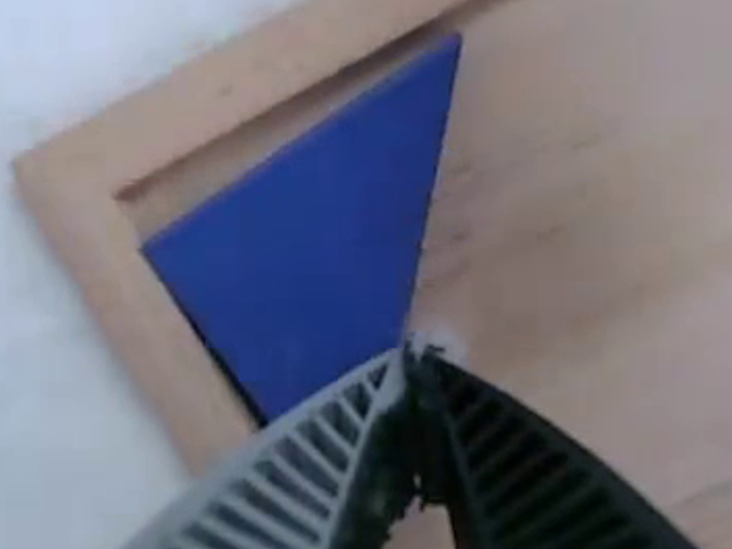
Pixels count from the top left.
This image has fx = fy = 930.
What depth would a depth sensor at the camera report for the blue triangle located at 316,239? ~4.9 in
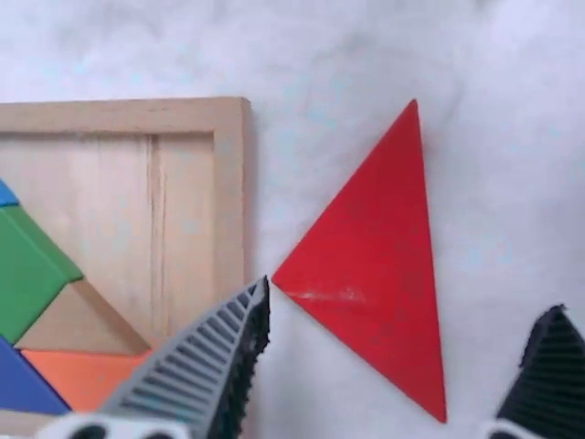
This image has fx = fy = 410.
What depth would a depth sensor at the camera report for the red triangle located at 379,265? ~4.8 in
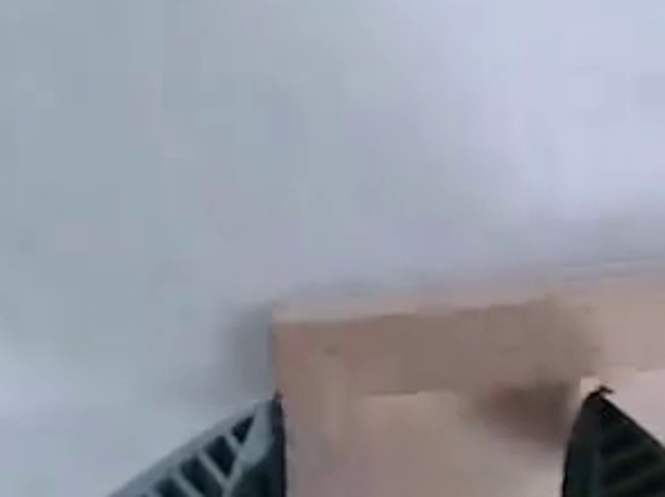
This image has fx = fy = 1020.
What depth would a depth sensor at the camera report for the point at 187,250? ~5.3 in
